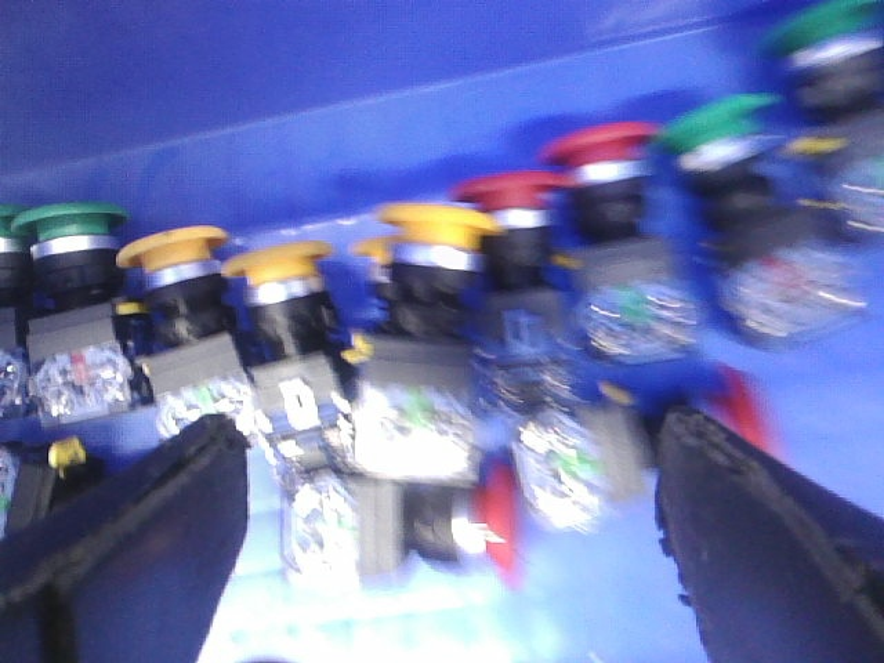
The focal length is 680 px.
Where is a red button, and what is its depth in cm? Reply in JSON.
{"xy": [517, 189], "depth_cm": 21.8}
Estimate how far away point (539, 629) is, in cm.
23.8
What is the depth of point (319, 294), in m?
0.230
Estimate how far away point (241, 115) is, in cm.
25.8
